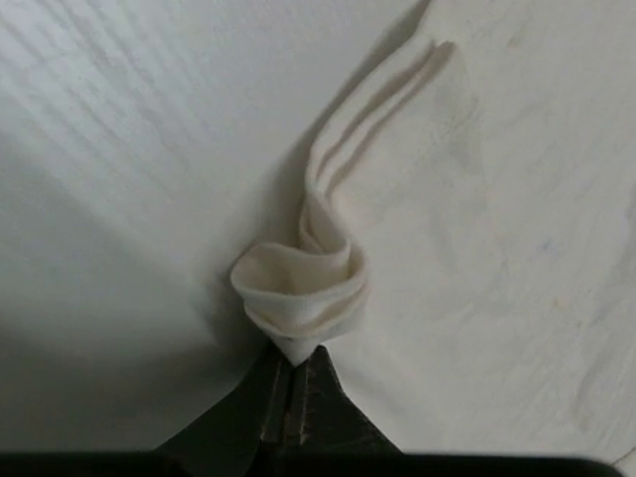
Based on this photo, what's the distance between pixel <498, 48> and pixel <89, 366>, in cm? Just the number. 14.2
Find the depth of pixel <498, 48>. I need it in cm. Just the number. 17.7
Please tell me the depth of pixel <162, 5> as seen from the camera. I need it in cm. Just the number. 10.3
Please tell me the depth of pixel <609, 143> as seen from the camera. I need it in cm. Just the number. 25.7
Pixel <226, 422> or pixel <89, 366>: which one is nearer the camera? pixel <226, 422>
Depth of pixel <46, 112> from the viewer, in cm? Just the number. 9.5
how far away is pixel <632, 459> from the camera in this shot
I need it in cm. Just the number. 55.5
